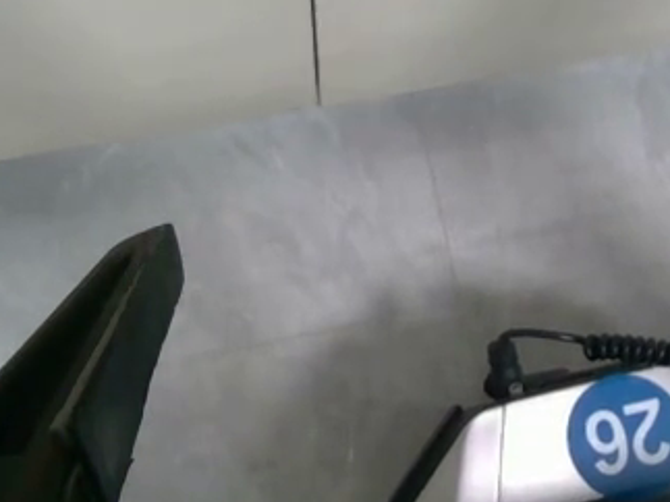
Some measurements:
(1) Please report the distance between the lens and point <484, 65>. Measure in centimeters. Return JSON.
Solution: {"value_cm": 63.5}
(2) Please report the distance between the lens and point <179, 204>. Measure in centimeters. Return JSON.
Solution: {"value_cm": 75.6}
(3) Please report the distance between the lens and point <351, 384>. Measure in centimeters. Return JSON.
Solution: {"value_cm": 74.4}
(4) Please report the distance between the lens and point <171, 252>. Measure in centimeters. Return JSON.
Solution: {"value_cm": 14.3}
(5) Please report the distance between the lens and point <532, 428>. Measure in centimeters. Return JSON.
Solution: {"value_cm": 51.2}
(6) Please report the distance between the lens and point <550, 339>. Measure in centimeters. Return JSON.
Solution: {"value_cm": 75.7}
